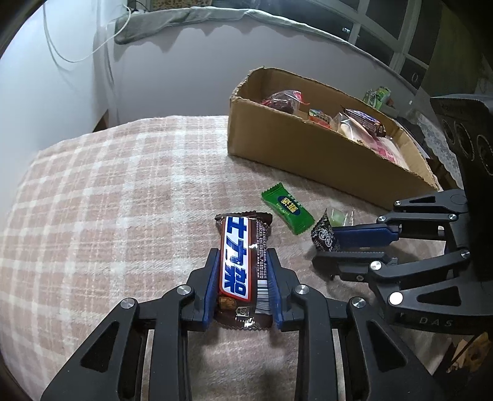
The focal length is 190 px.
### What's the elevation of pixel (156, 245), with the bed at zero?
0 mm

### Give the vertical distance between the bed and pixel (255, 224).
22 mm

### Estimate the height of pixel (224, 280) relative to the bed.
19 mm

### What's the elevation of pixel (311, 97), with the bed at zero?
39 mm

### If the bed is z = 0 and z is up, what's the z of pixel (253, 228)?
22 mm

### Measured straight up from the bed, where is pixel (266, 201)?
0 mm

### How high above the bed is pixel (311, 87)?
55 mm

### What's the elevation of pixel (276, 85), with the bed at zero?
40 mm

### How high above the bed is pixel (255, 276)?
20 mm

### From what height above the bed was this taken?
126 mm

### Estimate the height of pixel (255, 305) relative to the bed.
15 mm

